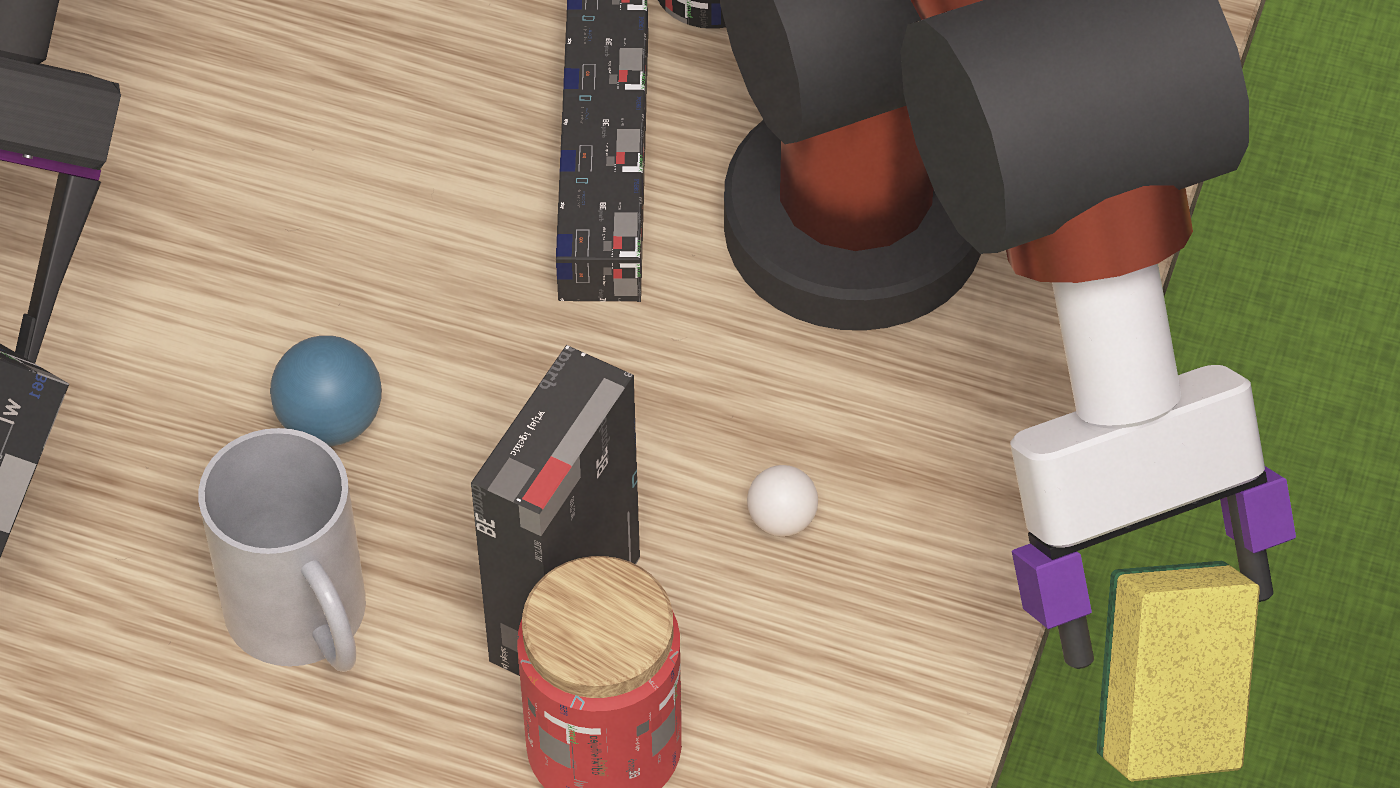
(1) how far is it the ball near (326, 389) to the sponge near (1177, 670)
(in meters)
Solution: ~0.46 meters
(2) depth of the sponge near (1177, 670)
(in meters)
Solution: That's 1.65 meters.
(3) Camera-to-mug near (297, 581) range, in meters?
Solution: The depth is 1.73 meters.
